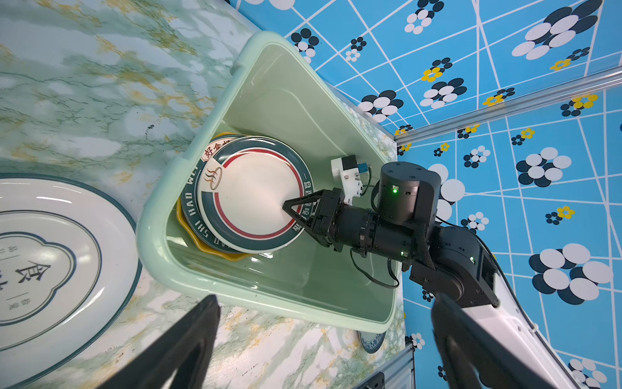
whats closer to the camera the blue-white plate located at <256, 173> or the blue-and-white patterned plate located at <70, 264>
Tell me briefly.
Answer: Looks like the blue-and-white patterned plate.
Looking at the picture, what's the actual width of the blue-white plate located at <256, 173> in m? Tell me briefly.
Answer: Just about 0.179 meters.
